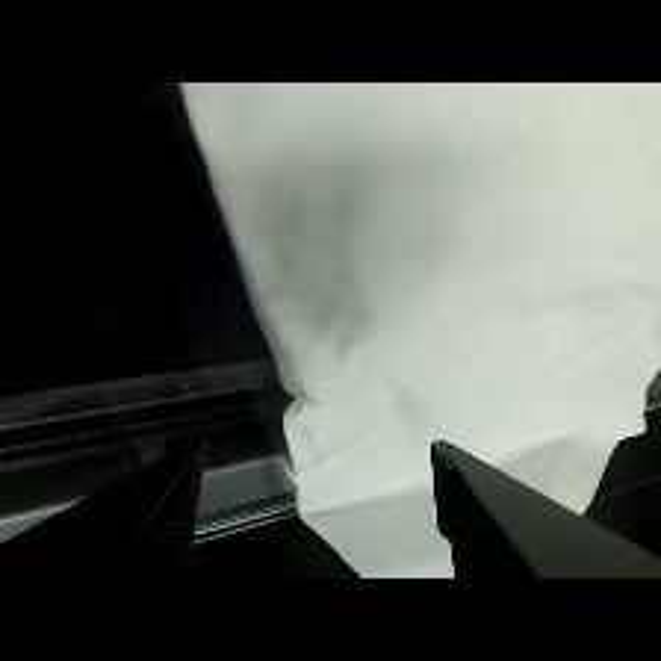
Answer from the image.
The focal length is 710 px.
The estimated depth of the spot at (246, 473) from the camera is 25.9 centimeters.
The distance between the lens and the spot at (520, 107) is 20.9 centimeters.
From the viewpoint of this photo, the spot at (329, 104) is 18.0 centimeters away.
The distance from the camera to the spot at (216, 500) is 26.2 centimeters.
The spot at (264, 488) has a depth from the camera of 27.1 centimeters.
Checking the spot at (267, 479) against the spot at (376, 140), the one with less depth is the spot at (376, 140).
